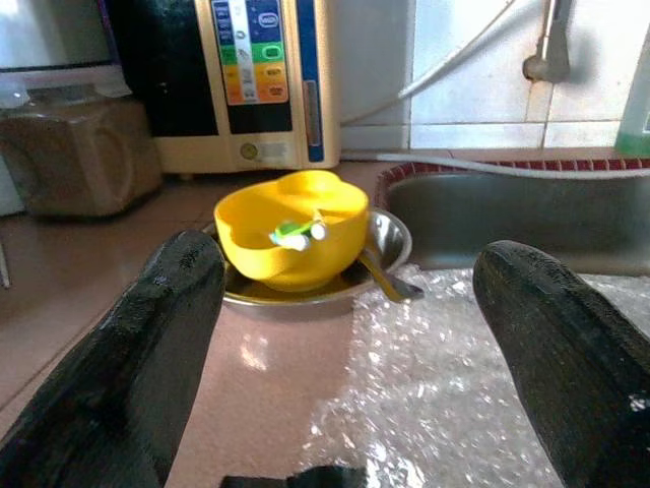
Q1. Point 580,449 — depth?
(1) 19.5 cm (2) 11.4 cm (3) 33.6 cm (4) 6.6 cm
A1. (4) 6.6 cm

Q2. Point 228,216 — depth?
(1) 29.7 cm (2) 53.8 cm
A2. (1) 29.7 cm

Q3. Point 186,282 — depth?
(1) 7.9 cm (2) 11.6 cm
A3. (1) 7.9 cm

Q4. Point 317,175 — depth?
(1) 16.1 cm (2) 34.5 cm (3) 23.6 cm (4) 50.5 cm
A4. (2) 34.5 cm

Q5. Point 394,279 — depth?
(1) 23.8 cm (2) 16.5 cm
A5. (1) 23.8 cm

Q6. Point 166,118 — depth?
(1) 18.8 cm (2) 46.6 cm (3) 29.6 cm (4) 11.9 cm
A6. (2) 46.6 cm

